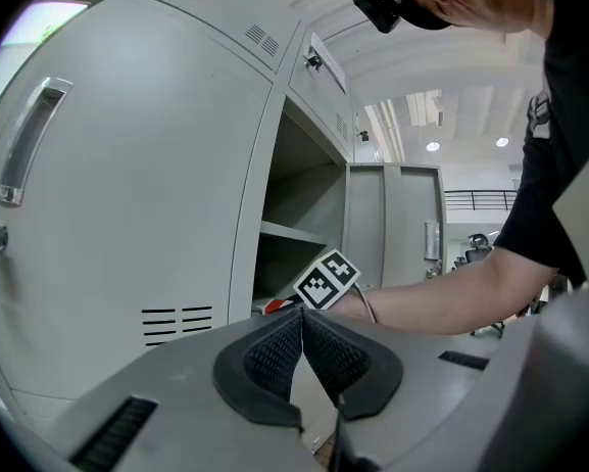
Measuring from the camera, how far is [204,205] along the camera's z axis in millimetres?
134

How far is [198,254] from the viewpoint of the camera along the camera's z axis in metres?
0.132

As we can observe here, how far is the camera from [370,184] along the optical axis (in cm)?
36.7

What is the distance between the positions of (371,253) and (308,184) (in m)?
0.295

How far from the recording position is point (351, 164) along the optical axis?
0.381 metres

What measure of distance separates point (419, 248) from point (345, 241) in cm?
18.3

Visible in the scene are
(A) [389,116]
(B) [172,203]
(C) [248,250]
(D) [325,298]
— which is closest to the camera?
(B) [172,203]

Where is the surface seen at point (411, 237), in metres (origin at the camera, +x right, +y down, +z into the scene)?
(0.282, 0.004, 0.317)

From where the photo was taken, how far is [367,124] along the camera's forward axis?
59.3cm

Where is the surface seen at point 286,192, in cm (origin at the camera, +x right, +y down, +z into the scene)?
(-3.1, -16.3, 56.5)

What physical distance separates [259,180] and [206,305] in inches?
6.04

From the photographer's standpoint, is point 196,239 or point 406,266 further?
point 406,266

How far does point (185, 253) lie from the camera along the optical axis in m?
0.122

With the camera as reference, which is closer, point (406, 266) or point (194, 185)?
point (194, 185)

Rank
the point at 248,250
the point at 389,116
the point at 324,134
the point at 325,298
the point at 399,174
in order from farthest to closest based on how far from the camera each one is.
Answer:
1. the point at 389,116
2. the point at 399,174
3. the point at 324,134
4. the point at 325,298
5. the point at 248,250

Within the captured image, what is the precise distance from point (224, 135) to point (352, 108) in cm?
55.1

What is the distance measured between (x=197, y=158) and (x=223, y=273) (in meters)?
0.117

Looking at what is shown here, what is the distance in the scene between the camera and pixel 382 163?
34.9cm

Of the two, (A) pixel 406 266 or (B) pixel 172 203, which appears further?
(A) pixel 406 266

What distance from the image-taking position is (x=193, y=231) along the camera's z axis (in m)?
0.128

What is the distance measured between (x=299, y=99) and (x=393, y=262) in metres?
0.395

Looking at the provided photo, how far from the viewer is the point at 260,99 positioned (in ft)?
0.556

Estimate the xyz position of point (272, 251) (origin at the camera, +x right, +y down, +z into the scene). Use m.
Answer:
(-0.083, 0.059, 0.566)
